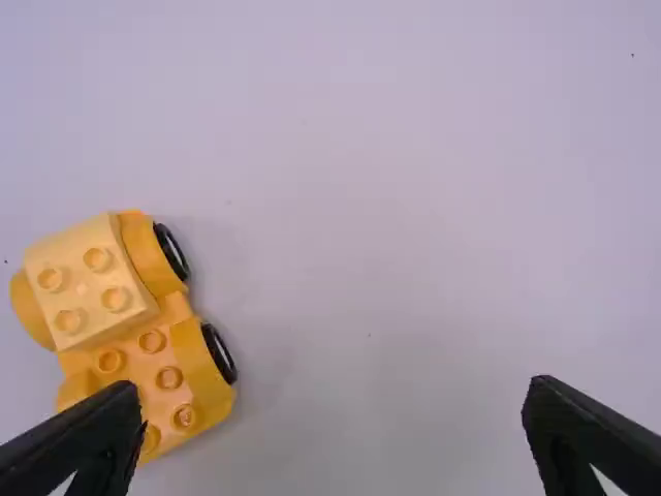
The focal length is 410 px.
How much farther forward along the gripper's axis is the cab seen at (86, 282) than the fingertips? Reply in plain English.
Only counting the approach direction, the cab seen at (86, 282) is forward of the fingertip plane by 54 mm.
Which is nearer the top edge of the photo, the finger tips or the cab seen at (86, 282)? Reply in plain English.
The cab seen at (86, 282) is closer to the top edge than the finger tips.
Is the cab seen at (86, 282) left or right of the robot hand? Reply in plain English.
To grasp the cab seen at (86, 282), the jaws have to slide left.
